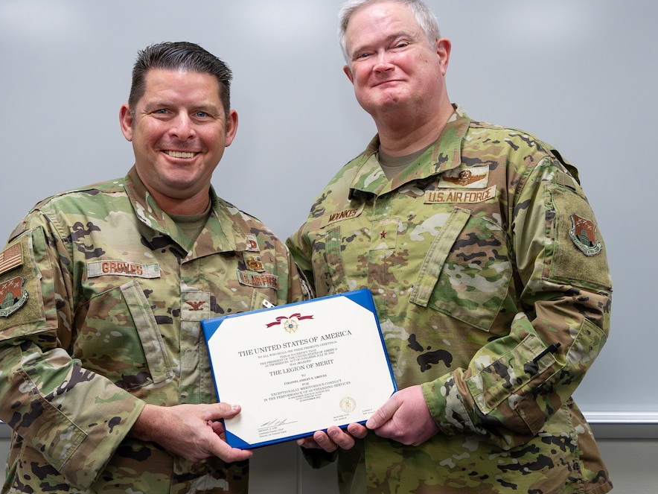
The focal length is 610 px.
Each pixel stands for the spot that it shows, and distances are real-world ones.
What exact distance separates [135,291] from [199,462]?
0.41m

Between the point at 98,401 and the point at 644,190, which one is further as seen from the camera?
the point at 644,190

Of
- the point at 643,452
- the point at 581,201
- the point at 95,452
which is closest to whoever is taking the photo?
the point at 95,452

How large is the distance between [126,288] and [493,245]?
843 millimetres

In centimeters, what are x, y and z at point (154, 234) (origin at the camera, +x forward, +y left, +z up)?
(142, 41, 3)

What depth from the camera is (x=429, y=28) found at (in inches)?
63.5

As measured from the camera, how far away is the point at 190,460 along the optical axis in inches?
50.7

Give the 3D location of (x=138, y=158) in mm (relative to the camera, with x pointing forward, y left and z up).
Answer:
(1465, 464, 216)

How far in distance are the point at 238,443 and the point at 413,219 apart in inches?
26.1

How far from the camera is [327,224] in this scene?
1.64 m

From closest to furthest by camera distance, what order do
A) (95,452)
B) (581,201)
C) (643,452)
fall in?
(95,452) < (581,201) < (643,452)

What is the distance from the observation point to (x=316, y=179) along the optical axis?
192 centimetres

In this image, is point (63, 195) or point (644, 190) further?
point (644, 190)

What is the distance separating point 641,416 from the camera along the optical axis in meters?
1.88

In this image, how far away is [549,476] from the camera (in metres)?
1.37

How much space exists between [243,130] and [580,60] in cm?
107

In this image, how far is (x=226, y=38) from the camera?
188 centimetres

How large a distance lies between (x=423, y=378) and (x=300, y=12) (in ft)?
3.86

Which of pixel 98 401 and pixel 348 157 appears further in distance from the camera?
pixel 348 157

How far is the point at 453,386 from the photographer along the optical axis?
133 cm

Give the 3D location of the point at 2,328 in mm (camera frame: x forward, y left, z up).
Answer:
(1219, 678, -168)

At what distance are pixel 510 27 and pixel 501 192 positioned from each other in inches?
29.8

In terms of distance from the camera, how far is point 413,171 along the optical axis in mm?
1540
